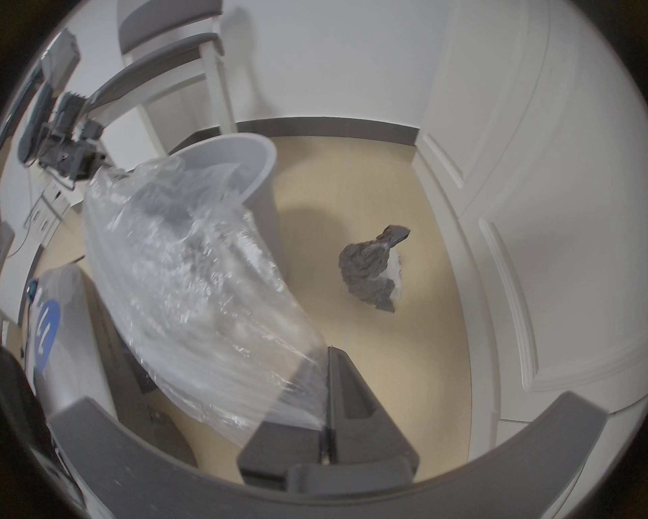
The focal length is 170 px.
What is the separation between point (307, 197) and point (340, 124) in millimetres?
492

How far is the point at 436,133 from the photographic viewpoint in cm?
38.8

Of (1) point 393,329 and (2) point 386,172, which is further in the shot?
(2) point 386,172

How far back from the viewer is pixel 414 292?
1.116 feet

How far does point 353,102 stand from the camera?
1.900 ft

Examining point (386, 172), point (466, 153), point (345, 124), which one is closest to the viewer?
point (466, 153)

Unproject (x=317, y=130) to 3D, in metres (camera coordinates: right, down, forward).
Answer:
(-0.031, -0.605, 0.706)

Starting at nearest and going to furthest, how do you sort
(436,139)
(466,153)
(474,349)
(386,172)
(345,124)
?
(474,349), (466,153), (436,139), (386,172), (345,124)

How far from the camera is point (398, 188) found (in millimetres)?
519

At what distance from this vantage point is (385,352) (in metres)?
0.281

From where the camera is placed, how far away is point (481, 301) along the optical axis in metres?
0.255

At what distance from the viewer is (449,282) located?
351 millimetres

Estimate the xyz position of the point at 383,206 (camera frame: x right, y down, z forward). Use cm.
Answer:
(16.9, -15.1, 47.0)

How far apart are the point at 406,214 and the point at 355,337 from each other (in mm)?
360

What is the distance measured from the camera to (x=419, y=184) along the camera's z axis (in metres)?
0.540

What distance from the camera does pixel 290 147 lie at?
66.4cm

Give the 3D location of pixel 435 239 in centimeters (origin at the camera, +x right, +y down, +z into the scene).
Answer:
(29.7, -5.4, 41.4)

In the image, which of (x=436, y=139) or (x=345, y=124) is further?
(x=345, y=124)

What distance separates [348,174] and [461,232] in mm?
388

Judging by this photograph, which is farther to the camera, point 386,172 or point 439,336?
point 386,172

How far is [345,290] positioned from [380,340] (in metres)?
0.116

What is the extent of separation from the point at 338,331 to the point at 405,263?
21.4cm

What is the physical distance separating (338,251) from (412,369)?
0.282 metres
